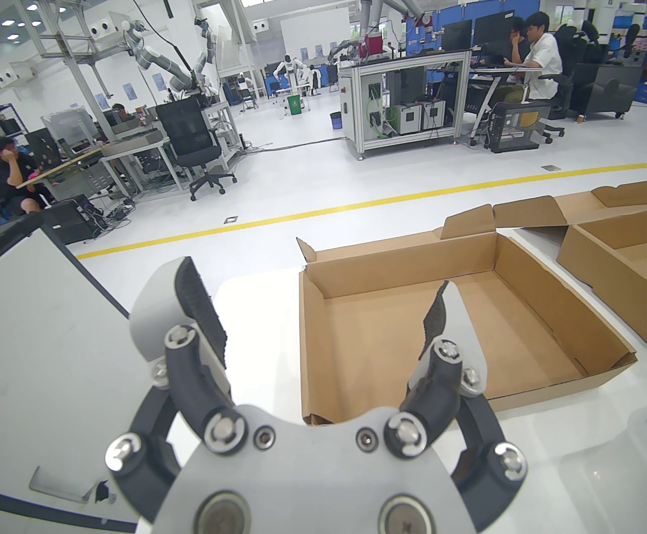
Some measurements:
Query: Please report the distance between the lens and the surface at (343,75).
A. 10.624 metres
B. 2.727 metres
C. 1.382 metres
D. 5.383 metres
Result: B
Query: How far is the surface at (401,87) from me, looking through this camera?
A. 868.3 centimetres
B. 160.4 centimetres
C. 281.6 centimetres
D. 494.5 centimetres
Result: C
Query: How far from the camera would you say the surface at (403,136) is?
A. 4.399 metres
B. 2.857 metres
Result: B
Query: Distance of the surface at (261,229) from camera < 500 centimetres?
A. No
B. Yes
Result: B
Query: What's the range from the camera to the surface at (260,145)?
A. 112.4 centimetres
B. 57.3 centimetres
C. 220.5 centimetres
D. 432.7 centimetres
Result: D
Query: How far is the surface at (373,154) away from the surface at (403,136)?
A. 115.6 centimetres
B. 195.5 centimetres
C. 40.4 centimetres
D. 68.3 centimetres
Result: C
